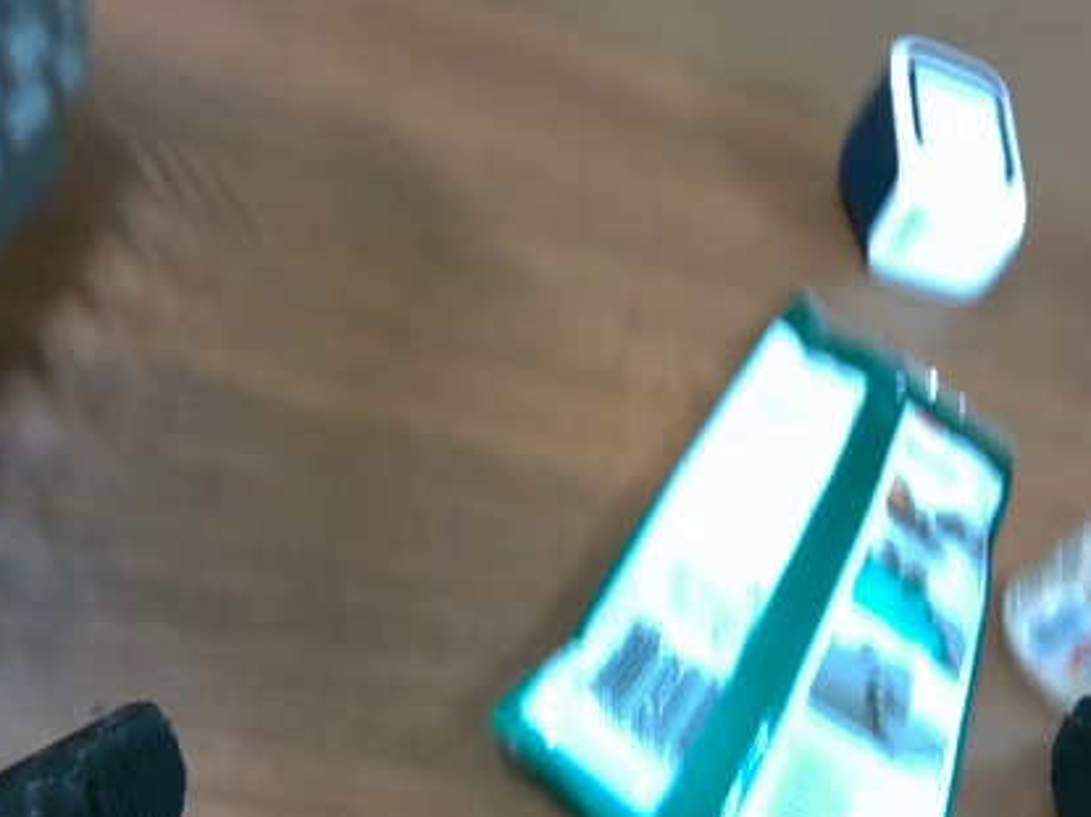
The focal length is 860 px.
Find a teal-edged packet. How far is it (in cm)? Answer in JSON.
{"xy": [740, 721], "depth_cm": 26.2}
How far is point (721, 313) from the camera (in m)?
0.42
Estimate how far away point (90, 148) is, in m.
0.34
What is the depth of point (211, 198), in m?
0.35
